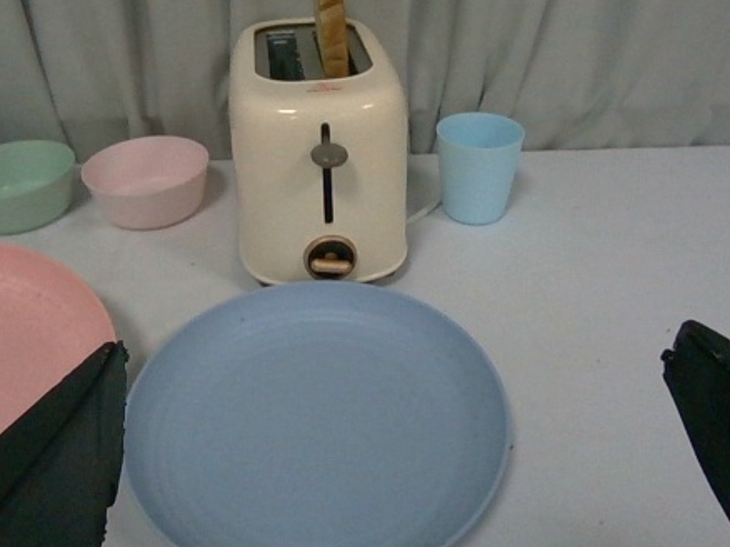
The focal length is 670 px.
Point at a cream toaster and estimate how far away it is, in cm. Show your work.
Location: (319, 142)
Edges: (231, 152), (406, 148)
Size in pixels = sqrt((406 - 231)^2 + (152 - 148)^2) = 175 px
True size: about 12.7 cm
Distance from the camera = focal length * true size / size in pixels = 670 * 12.7 / 175 = 48.6 cm
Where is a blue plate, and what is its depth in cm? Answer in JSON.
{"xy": [319, 429], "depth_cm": 40.5}
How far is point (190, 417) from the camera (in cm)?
41.1
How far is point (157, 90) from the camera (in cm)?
66.5
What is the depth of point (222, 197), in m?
0.665
